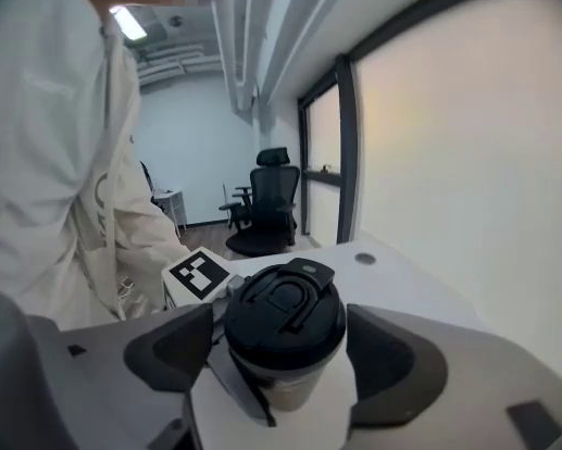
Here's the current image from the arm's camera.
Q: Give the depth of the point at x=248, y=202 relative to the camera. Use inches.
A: Approximately 72in
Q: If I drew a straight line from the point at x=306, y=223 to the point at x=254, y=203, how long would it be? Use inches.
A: Approximately 36in
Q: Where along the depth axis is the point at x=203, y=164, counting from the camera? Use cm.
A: Approximately 278cm
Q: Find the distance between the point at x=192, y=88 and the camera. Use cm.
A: Approximately 225cm
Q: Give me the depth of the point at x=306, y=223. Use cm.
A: Approximately 236cm
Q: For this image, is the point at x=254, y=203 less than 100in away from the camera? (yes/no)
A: Yes
